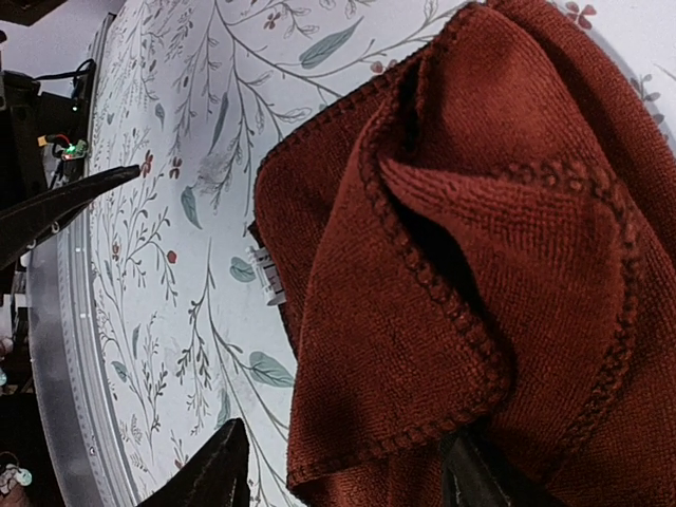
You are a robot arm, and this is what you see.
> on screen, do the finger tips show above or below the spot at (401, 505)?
The finger tips appear above the spot at (401, 505) in the frame.
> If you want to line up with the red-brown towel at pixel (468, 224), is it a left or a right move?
Right, judging by the image.
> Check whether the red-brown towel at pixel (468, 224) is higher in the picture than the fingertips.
Yes.
